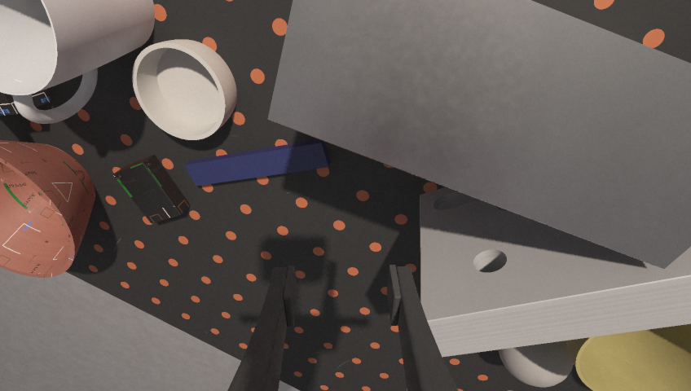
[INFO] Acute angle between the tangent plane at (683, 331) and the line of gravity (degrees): 2
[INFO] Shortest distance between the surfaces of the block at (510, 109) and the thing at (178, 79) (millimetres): 83
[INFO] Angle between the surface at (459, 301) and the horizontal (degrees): 90
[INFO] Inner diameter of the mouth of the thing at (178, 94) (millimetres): 70
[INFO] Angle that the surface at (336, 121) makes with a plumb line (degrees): 90
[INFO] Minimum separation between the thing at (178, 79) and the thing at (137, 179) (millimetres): 52
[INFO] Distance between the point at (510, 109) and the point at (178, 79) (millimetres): 271
